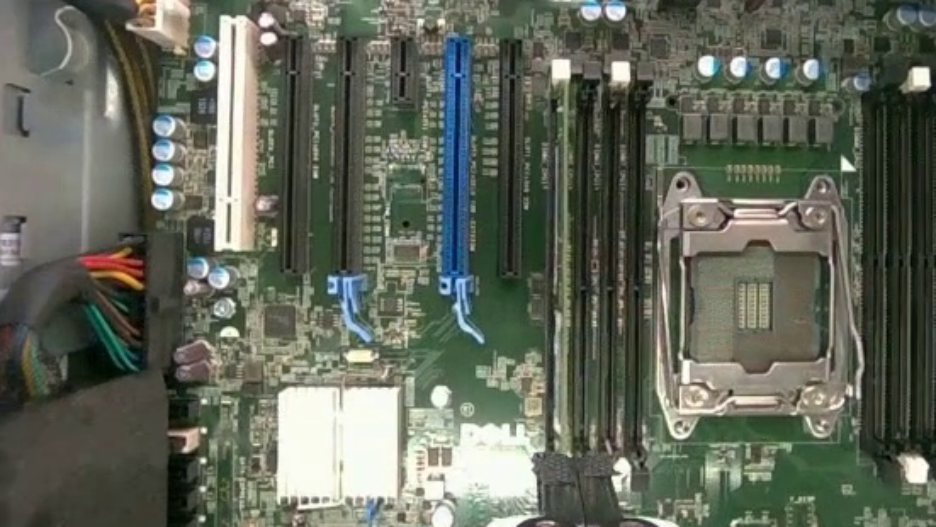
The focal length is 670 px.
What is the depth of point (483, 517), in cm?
25.7
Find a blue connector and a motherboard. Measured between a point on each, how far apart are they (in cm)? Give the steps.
Blue connector: at (454, 274), depth ≈ 25.0 cm
Motherboard: at (564, 192), depth ≈ 23.4 cm
Offset across the image ≈ 5.0 cm
Depth offset = 25.0 − 23.4 = 1.6 cm
Total distance = √(offset across the image² + depth offset²) = √(5.0² + 1.6²) = 5.2 cm
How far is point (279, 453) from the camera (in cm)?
24.5
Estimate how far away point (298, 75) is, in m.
0.249
